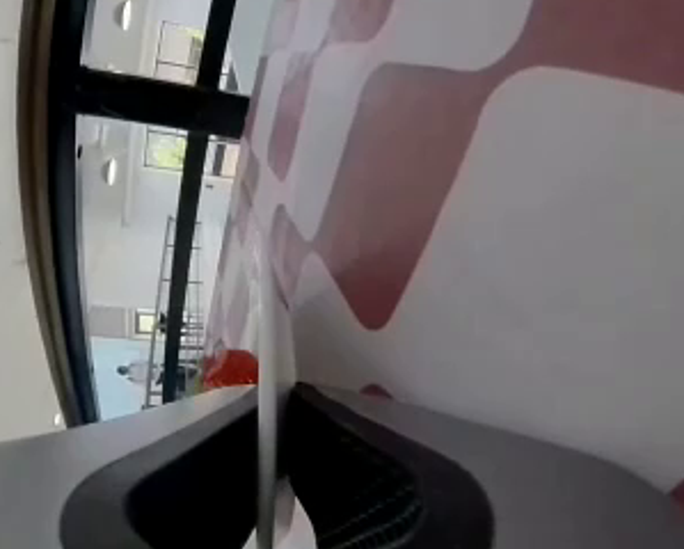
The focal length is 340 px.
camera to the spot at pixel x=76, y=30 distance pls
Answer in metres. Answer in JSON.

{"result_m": 0.257}

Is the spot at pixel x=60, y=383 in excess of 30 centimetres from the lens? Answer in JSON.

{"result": true}

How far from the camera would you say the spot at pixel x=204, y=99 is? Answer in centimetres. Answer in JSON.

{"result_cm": 36.4}

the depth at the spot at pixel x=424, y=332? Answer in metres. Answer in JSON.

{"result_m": 0.100}

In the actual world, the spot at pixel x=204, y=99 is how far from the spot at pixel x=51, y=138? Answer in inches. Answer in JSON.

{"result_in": 8.0}

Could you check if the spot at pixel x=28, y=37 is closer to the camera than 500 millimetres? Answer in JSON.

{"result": true}

